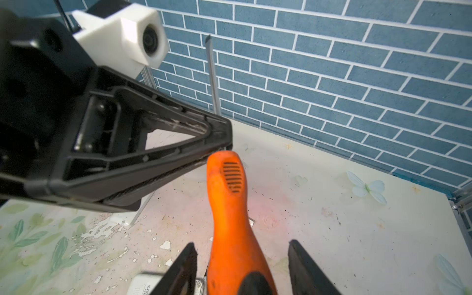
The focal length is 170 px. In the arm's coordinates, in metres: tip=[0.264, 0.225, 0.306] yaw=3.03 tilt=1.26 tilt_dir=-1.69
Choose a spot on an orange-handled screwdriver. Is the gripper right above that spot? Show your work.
Orange-handled screwdriver: pixel (228, 201)
Going straight down, the gripper lands at: (238, 249)
Error right in the image ~ -0.004 m
Error up in the image ~ 0.012 m
Image right, in the arm's axes = (cos(yaw), sin(yaw)) = (cos(3.03), sin(3.03)) = (-0.994, 0.111)
Image up, in the arm's axes = (-sin(yaw), cos(yaw)) = (-0.111, -0.994)
Move = error right * image right + error up * image up = -0.004 * (-0.994, 0.111) + 0.012 * (-0.111, -0.994) = (0.003, -0.012) m
Goal = tip + move = (0.264, 0.225) + (0.003, -0.012) = (0.267, 0.213) m
Distance to move = sqrt(0.003**2 + (-0.012)**2) = 0.012 m
Lined up (within 0.02 m)? 0.012 < 0.02, so yes
